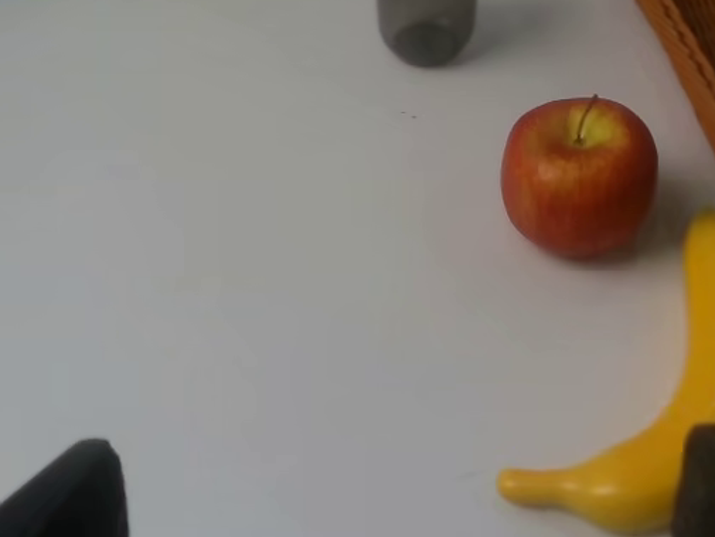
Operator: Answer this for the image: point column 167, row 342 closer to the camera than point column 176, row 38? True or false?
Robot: true
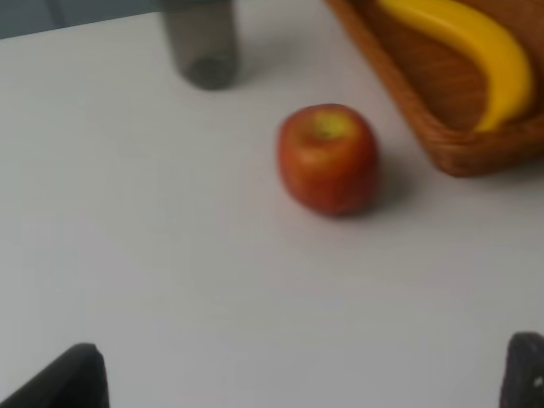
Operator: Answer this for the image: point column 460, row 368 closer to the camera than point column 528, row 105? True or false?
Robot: true
